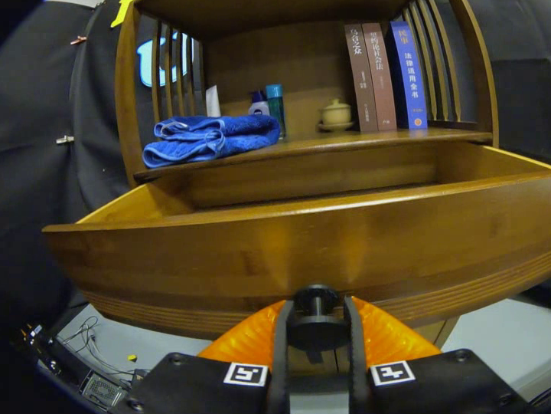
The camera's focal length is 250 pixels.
(1) Camera-to-surface at (128, 170) range (centimeters)? Round it.
Solution: around 33 centimeters
(2) Camera-to-folded blue towel located at (208, 136) range (centimeters)? Round it.
Solution: around 32 centimeters
(3) Camera-to-drawer located at (323, 240) range (centimeters)? Round it.
Solution: around 13 centimeters
